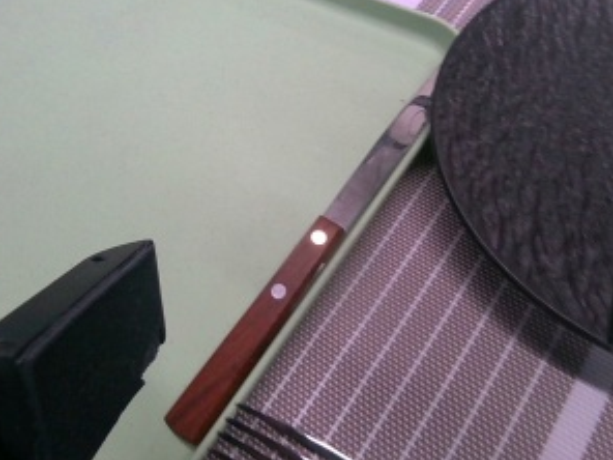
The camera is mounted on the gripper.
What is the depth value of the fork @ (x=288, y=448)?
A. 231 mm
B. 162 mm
B
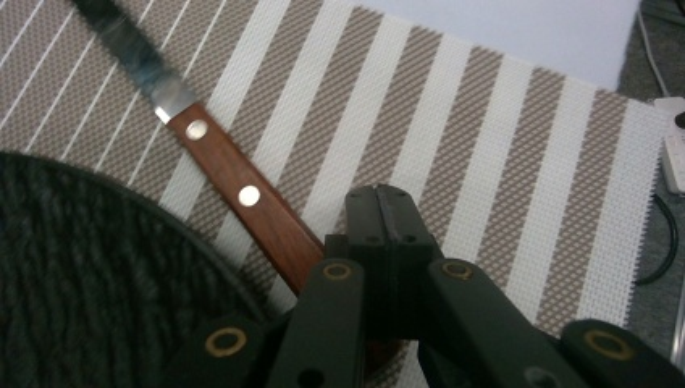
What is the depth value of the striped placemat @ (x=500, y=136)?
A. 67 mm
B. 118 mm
B
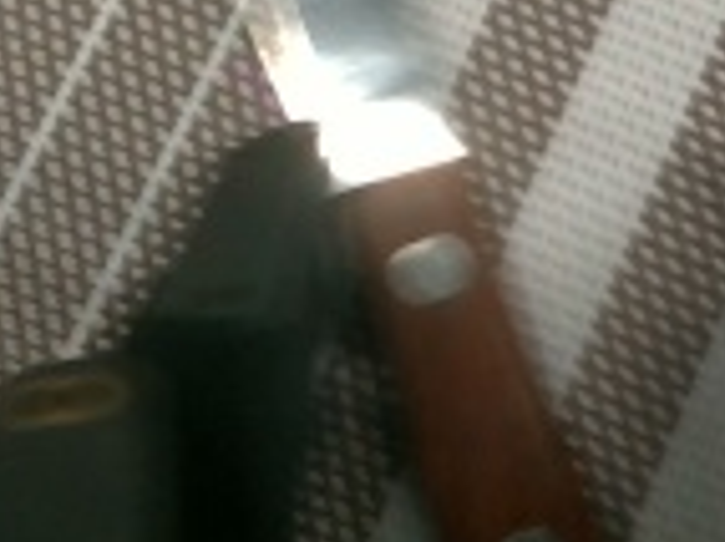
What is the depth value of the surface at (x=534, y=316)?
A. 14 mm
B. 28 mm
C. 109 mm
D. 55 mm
C
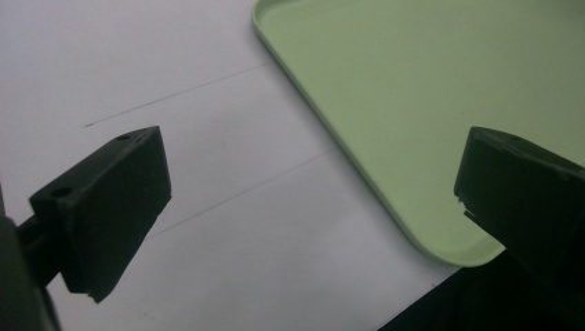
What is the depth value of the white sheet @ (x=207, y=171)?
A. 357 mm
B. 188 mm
B
